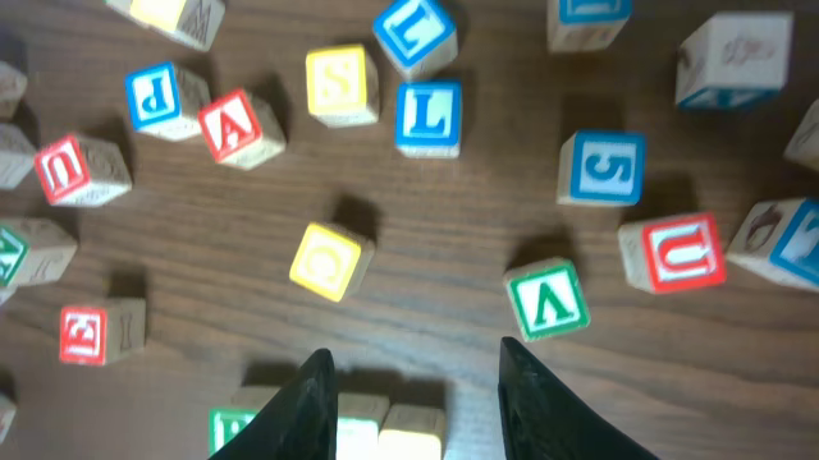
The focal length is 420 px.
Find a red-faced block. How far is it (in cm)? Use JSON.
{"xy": [669, 247], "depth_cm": 17.8}
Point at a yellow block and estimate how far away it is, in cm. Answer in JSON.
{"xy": [328, 254], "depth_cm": 20.3}
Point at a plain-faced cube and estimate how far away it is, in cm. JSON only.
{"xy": [735, 53], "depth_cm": 17.4}
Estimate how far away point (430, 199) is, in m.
0.226
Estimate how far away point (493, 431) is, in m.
0.221
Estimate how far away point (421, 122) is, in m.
0.195
